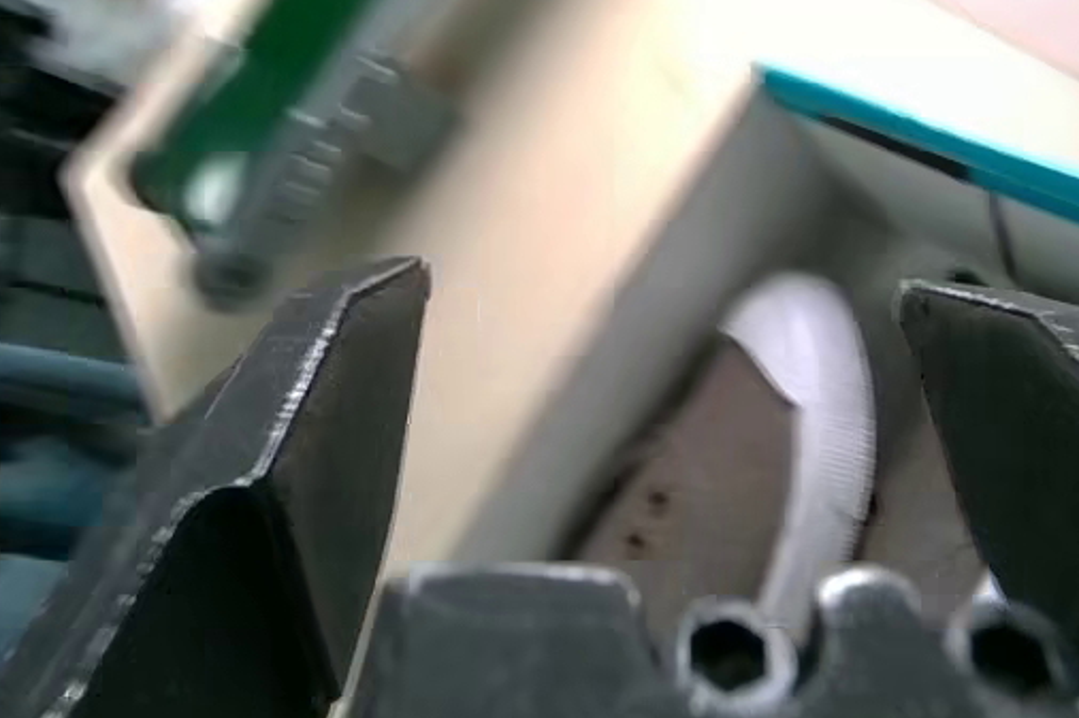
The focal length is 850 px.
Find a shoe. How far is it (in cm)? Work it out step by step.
Pixel: (745, 497)
Opposite edges: (670, 416), (857, 531)
Apparent size = √((857 − 670)² + (531 − 416)²) = 220 px
Physical size ≈ 6.1 cm
Distance from the camera = focal length × physical size / apparent size = 850 × 6.1 / 220 = 23.6 cm
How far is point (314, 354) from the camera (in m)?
0.069
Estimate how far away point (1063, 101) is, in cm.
25.8
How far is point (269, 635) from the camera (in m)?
0.063
